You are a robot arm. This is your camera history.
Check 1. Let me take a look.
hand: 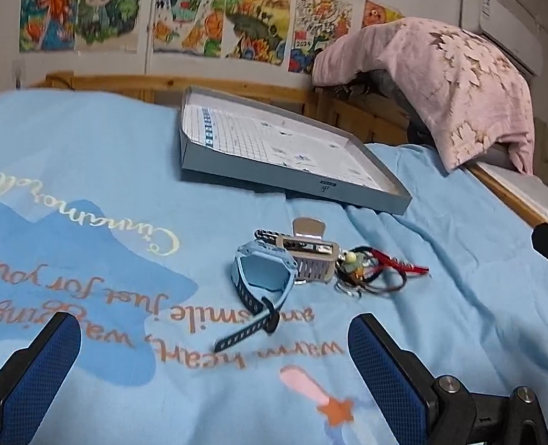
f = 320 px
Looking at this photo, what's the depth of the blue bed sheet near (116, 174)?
315 mm.
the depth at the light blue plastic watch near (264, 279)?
279 mm.
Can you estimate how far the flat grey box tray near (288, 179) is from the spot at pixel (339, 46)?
912 mm.
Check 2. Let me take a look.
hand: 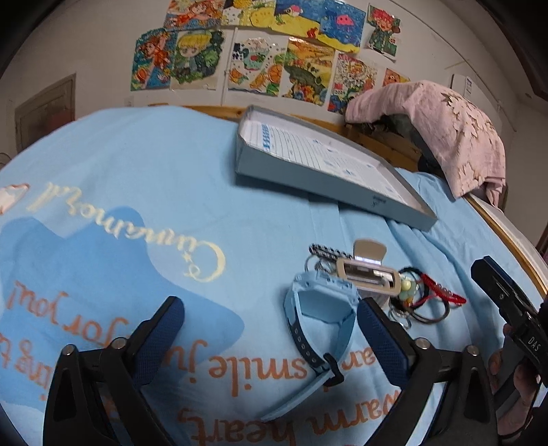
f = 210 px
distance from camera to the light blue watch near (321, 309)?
142 mm.
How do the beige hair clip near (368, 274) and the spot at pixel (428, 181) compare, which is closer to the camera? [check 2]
The beige hair clip near (368, 274).
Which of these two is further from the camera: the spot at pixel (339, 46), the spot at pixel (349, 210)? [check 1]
The spot at pixel (339, 46).
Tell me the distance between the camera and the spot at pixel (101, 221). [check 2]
131 mm.
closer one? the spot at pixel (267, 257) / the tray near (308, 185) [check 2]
The spot at pixel (267, 257).
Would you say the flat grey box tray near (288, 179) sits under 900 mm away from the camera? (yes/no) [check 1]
Yes.
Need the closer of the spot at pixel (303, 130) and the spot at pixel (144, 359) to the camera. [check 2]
The spot at pixel (144, 359).
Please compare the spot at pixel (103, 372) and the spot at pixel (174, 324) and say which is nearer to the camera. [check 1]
The spot at pixel (103, 372).
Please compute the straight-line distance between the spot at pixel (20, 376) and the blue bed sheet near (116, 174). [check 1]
296 mm.
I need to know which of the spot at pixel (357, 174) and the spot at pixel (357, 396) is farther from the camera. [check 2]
The spot at pixel (357, 174).
